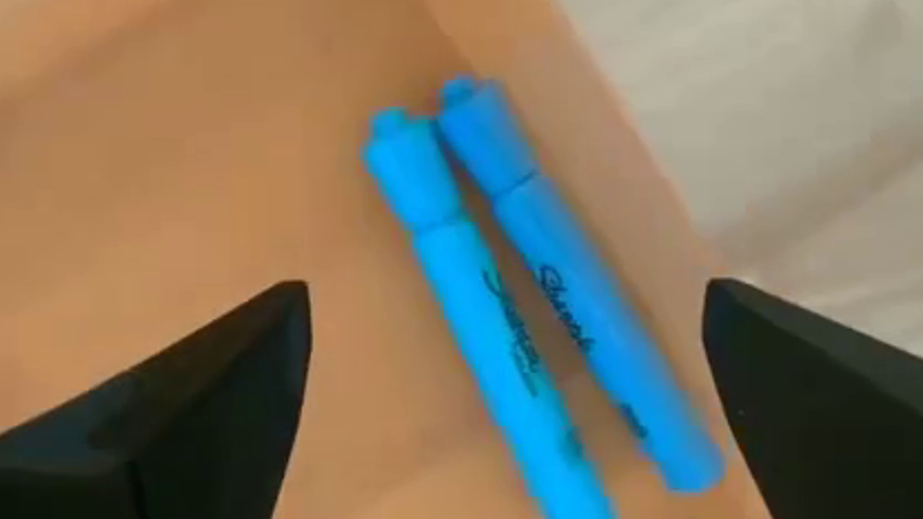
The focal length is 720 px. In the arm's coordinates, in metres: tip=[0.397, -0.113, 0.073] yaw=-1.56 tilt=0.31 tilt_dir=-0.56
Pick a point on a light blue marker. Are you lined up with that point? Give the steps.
Light blue marker: pixel (480, 129)
Spot straight below the gripper: (447, 248)
Offset right in the image ≈ 0.008 m
Offset up in the image ≈ 0.028 m
Image right, in the arm's axes = (cos(yaw), sin(yaw)) = (cos(-1.56), sin(-1.56)) = (0.011, -1.000)
Image up, in the arm's axes = (-sin(yaw), cos(yaw)) = (1.000, 0.011)
Move = offset right × image right + offset up × image up = 0.008 × (0.011, -1.000) + 0.028 × (1.000, 0.011) = (0.028, -0.008) m
Goal = tip + move = (0.397, -0.113) + (0.028, -0.008) = (0.425, -0.121) m
Distance to move = √(0.028² + (-0.008)²) = 0.029 m
Lined up (within 0.02 m)? 0.029 ≥ 0.02, so no
